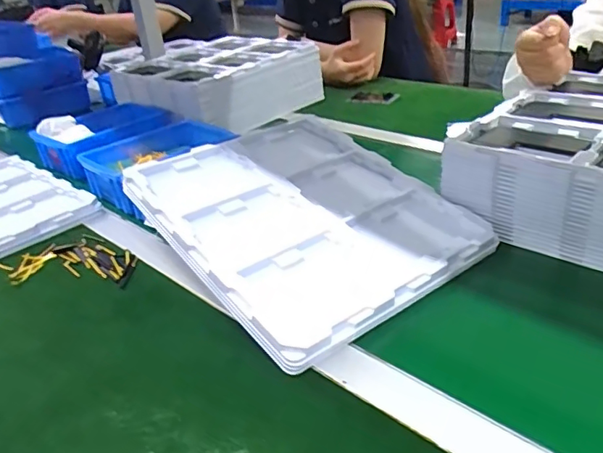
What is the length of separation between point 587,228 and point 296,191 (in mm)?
298

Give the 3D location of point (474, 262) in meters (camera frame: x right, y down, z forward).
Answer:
(0.176, 0.036, 0.549)

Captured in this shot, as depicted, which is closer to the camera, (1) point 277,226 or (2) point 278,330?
(2) point 278,330

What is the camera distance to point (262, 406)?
16.05 inches

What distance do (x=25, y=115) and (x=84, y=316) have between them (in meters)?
0.829

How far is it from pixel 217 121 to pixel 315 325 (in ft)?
1.929

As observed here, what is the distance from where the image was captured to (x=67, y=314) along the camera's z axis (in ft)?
1.791

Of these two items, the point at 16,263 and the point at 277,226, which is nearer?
the point at 277,226

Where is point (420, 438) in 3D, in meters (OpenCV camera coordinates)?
(0.084, 0.149, 0.379)

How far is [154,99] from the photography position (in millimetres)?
1025

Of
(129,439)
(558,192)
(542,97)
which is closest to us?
(129,439)

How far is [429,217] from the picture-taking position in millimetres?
593

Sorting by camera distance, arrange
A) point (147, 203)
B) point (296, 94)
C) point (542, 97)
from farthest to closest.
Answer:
point (296, 94)
point (542, 97)
point (147, 203)

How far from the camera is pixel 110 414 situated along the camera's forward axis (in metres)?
0.408

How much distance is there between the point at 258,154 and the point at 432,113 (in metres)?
0.522

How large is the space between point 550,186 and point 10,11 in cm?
240.9

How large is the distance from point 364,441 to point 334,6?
105.7 centimetres

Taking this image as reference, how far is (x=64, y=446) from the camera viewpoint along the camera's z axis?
381 mm

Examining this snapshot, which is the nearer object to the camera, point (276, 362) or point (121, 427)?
point (121, 427)

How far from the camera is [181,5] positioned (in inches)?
71.62

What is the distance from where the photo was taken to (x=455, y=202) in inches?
23.92

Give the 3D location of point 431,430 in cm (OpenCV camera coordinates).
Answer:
(9.2, 14.4, 38.2)

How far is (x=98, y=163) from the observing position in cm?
78.5
